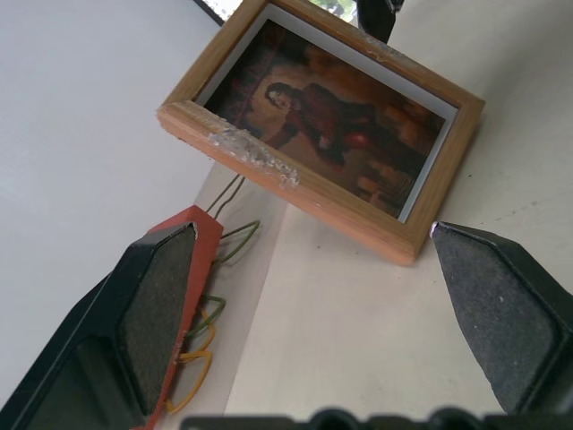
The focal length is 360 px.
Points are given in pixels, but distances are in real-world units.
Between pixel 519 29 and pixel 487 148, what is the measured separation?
0.369ft

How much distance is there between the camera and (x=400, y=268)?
0.678ft

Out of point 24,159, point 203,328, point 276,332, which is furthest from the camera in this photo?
point 24,159

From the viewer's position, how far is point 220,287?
38.7 cm

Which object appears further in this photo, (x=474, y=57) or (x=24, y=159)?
(x=24, y=159)

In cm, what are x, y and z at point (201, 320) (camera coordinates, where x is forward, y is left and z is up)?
(37.2, 9.0, -11.0)

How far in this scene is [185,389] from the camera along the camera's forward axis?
12.53 inches

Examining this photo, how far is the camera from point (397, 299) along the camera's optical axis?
0.20 metres

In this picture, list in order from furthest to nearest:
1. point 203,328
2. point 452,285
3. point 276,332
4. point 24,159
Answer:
point 24,159
point 203,328
point 276,332
point 452,285

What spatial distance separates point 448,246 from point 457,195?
0.13 metres

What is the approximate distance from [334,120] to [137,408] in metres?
0.19

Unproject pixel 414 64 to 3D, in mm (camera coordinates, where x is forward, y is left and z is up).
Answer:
(227, -82, 98)

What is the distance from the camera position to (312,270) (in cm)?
27.4

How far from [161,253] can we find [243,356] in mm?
225

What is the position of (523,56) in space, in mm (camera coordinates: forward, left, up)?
(231, -157, 106)

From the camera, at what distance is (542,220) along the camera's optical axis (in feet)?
0.52

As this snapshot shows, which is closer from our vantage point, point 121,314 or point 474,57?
point 121,314

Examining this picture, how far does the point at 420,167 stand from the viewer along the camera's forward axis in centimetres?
21.5

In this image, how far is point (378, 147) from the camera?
0.707 feet

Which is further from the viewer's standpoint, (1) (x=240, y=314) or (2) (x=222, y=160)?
(1) (x=240, y=314)

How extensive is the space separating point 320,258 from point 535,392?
8.35 inches

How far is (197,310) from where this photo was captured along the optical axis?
38.7 centimetres

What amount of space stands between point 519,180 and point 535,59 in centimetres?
9.8
